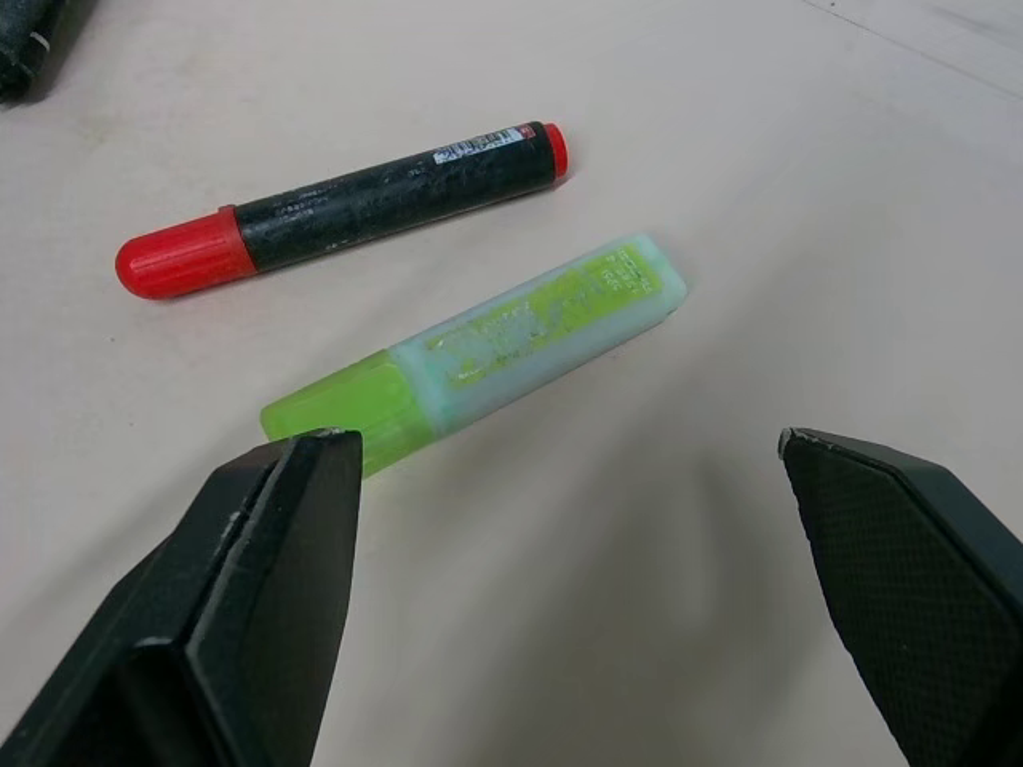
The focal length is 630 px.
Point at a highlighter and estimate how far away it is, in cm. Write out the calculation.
Location: (421, 390)
Edges: (455, 318), (499, 406)
Size in the image = √((499 - 455)² + (406 - 318)²) = 98 px
Real size ≈ 2.3 cm
Depth = focal length × real size / size in the image = 630 × 2.3 / 98 = 14.8 cm
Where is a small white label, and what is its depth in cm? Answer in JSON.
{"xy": [488, 143], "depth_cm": 16.8}
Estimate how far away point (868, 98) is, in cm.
20.7
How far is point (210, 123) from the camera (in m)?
0.178
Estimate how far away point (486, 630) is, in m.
0.123
